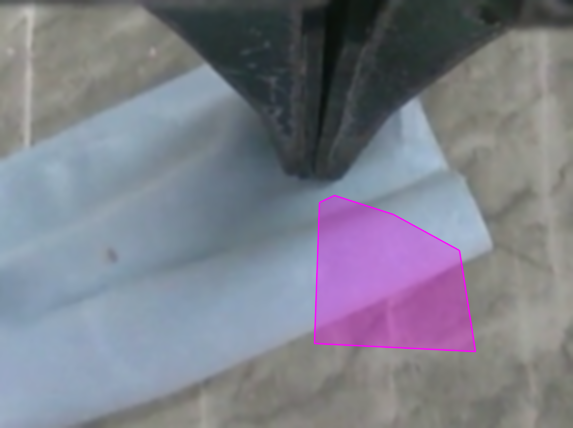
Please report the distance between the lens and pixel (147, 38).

0.172 m

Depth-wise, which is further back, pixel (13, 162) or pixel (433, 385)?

Pixel (13, 162)

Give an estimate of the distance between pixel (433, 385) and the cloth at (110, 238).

0.067 m

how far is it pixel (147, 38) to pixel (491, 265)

0.085 m

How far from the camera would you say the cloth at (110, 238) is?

0.158 m

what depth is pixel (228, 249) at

0.152 m

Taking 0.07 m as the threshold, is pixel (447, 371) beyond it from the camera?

Yep

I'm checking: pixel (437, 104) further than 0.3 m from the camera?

Nope

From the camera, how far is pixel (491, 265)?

0.143 m

